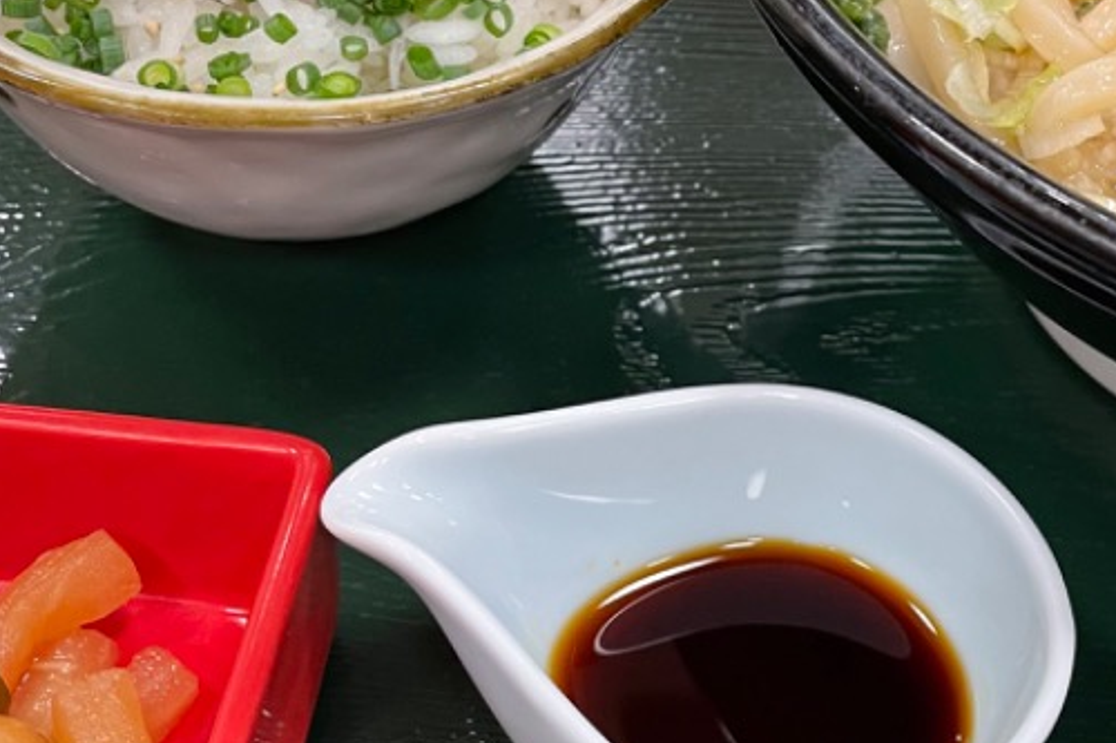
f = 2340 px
Give me the direct distance from the white soy sauce pitcher near column 686, row 498 to the spot at column 1, row 505. Answer in centimeters.
9.0 centimeters

Estimate depth: the white soy sauce pitcher near column 686, row 498. Answer in centimeters.
32.0 centimeters

Quick one: depth of the spot at column 871, row 507, in centimeters?
31.9 centimeters

Let me know the depth of the spot at column 804, row 643. Answer in centimeters.
31.2 centimeters

I'm wondering how far the spot at column 804, row 643 is from the spot at column 871, row 507. Answer in centimeters.
2.1 centimeters

